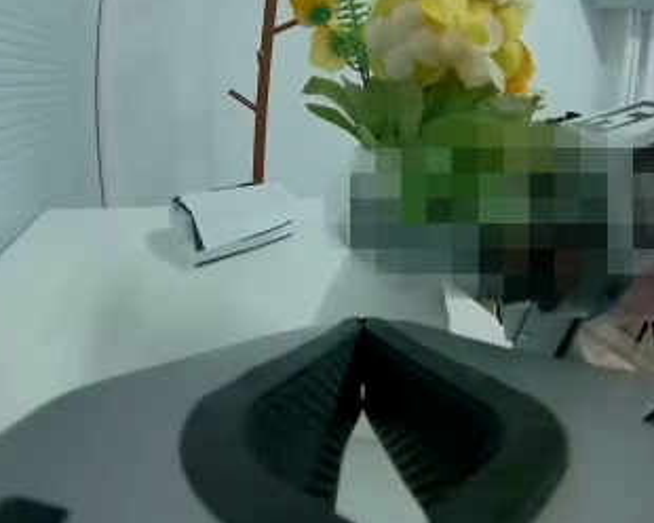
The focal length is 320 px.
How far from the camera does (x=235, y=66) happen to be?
3.238ft

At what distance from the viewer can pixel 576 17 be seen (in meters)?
1.297

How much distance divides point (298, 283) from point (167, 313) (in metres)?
0.149

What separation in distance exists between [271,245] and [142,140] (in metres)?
0.904

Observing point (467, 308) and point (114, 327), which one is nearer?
point (114, 327)

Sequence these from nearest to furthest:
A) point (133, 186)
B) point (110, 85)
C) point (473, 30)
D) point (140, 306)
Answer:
point (473, 30)
point (140, 306)
point (110, 85)
point (133, 186)

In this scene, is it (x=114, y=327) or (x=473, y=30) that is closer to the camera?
(x=473, y=30)

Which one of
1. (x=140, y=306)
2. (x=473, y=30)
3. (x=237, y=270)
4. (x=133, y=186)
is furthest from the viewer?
(x=133, y=186)

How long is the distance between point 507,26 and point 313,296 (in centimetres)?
32.5

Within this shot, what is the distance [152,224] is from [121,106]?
78.8 centimetres

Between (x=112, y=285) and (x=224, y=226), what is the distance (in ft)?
0.497

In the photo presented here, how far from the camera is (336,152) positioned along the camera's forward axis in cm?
129.5

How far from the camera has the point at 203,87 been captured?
995 mm

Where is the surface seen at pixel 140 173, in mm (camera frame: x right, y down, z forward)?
(-704, -288, 1084)

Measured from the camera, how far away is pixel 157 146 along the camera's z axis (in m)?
1.054

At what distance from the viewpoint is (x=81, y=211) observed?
0.499m

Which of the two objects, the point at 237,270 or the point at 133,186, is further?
the point at 133,186

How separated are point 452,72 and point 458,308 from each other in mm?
302

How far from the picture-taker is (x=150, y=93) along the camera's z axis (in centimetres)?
94.8

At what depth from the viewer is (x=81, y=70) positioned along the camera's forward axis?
639mm

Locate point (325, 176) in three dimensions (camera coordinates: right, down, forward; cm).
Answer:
(-0.8, -36.3, 133.7)

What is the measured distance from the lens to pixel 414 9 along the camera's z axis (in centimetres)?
11.1

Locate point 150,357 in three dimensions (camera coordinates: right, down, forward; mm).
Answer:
(-156, 92, 282)
